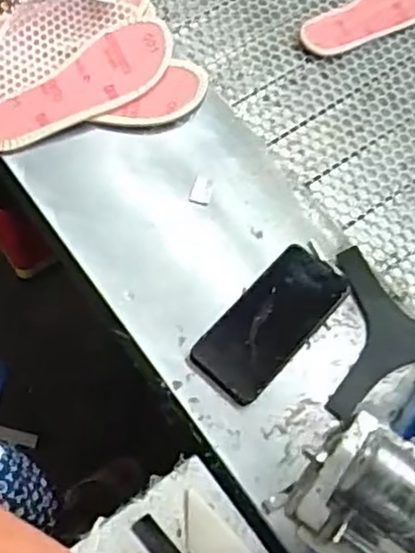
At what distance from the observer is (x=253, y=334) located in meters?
0.66

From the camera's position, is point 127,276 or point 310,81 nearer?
point 127,276

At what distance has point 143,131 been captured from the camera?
74.2 cm

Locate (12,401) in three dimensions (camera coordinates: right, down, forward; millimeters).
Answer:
(-405, 261, 1338)

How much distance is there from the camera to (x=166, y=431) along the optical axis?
128.3cm

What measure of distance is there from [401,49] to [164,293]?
446 millimetres

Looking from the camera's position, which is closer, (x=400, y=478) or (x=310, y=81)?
(x=400, y=478)

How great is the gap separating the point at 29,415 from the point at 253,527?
82.7 centimetres

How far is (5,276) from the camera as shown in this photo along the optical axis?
1.39m

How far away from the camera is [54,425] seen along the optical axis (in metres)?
1.31

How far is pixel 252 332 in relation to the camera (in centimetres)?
66.1

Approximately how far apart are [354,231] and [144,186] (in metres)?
0.24

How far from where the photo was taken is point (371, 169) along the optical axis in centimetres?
79.1

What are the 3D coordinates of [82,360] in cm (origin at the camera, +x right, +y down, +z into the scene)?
(-25.5, 17.2, 133.0)

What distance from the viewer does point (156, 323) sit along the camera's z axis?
0.66 meters

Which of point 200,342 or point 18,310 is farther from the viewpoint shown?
point 18,310

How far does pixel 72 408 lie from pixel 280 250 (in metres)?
0.76

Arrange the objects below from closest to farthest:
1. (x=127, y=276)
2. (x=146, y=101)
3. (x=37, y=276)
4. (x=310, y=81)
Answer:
(x=127, y=276) < (x=146, y=101) < (x=310, y=81) < (x=37, y=276)

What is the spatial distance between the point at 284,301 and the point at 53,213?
0.823ft

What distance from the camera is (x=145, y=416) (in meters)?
1.29

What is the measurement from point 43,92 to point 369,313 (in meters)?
0.42

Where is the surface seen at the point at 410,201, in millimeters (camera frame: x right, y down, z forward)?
(226, -84, 780)

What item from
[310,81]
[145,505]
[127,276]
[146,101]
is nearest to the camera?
[145,505]
